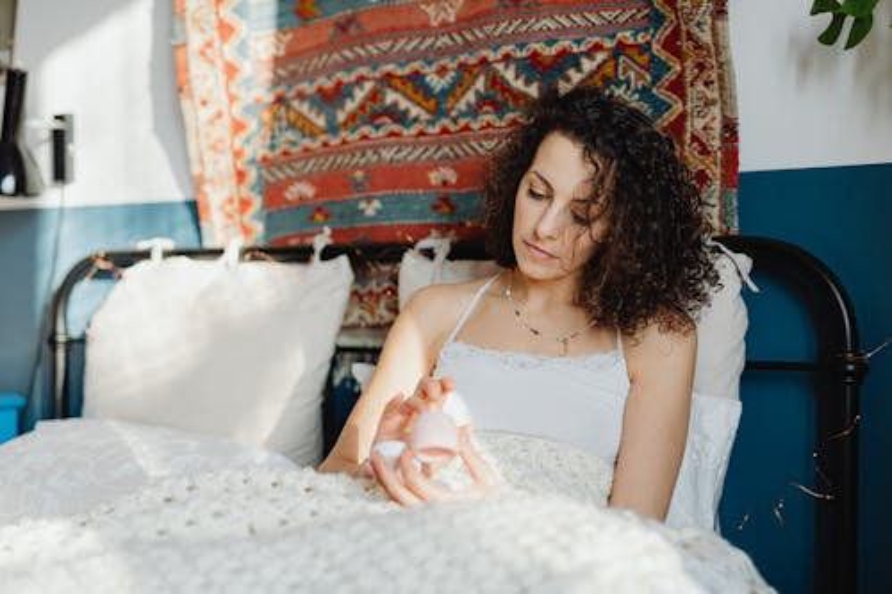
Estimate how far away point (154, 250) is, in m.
2.02
